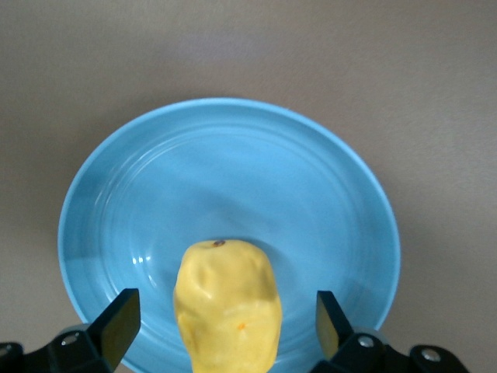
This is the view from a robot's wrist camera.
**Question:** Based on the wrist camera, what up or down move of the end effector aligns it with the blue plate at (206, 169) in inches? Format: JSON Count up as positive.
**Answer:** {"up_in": 2.7}

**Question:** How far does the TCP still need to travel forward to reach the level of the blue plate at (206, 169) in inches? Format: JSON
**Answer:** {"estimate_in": 0.8}

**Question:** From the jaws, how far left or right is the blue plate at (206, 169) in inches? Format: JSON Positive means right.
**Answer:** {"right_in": -0.6}

